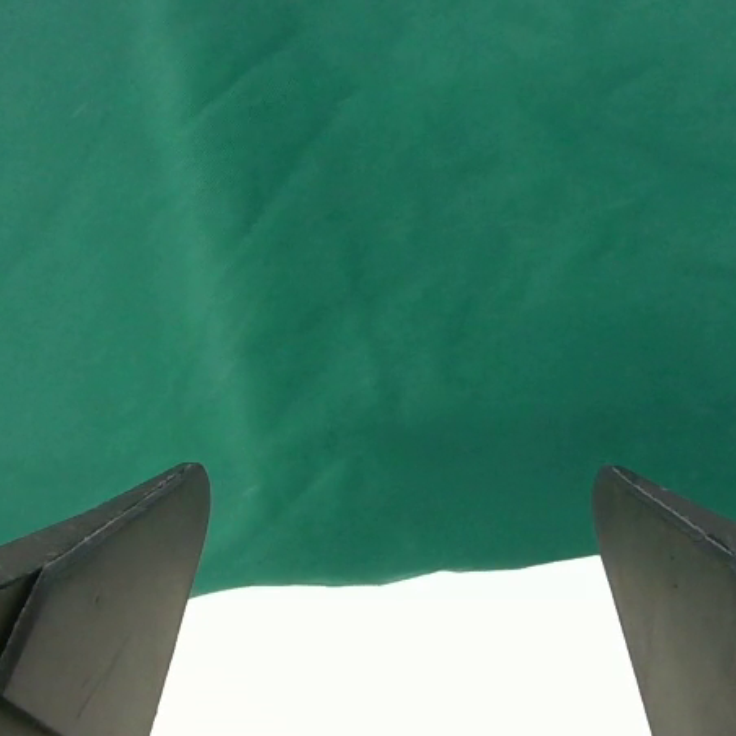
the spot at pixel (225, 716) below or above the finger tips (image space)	below
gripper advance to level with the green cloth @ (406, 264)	108 mm
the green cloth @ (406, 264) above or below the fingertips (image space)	above
